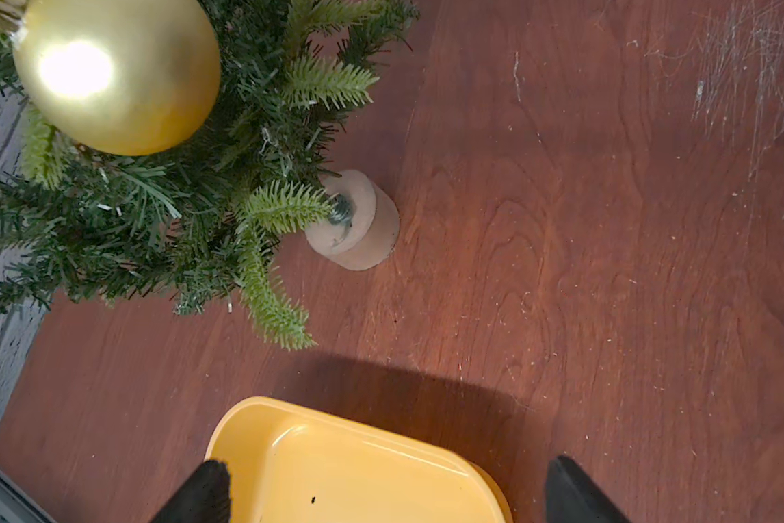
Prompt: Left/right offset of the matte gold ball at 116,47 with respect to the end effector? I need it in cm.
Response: For the matte gold ball at 116,47: 7.6 cm to the left.

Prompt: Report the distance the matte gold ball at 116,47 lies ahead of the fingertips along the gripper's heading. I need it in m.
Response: 0.071 m along the approach axis.

